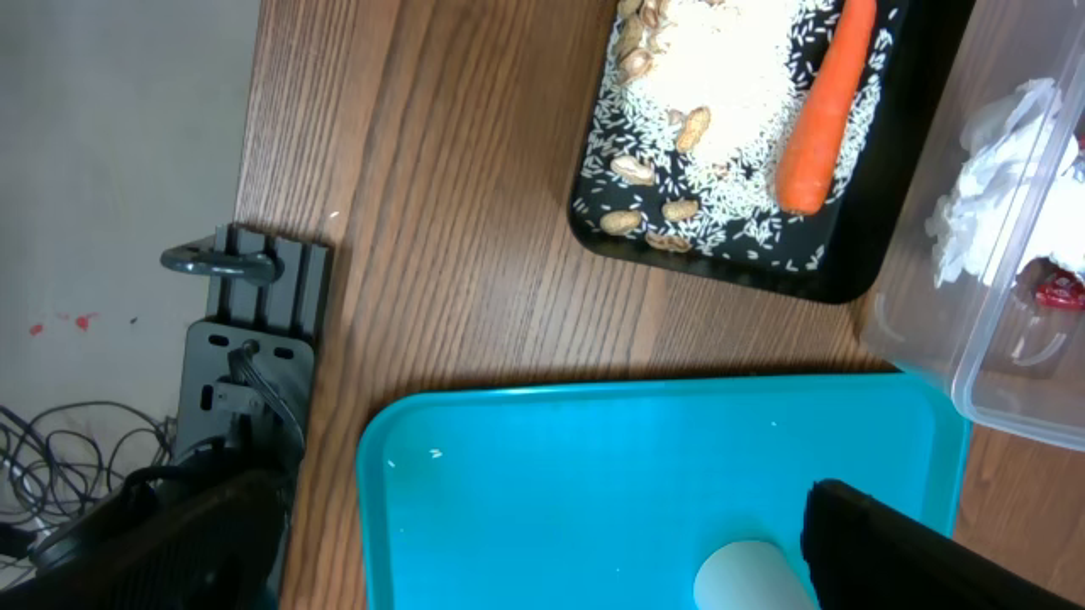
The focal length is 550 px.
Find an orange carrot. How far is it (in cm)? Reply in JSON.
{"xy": [807, 163], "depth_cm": 31.0}
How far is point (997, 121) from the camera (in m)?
0.298
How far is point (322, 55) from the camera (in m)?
0.300
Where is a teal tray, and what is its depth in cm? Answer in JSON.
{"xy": [555, 497], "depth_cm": 37.5}
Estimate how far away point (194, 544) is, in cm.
7.2
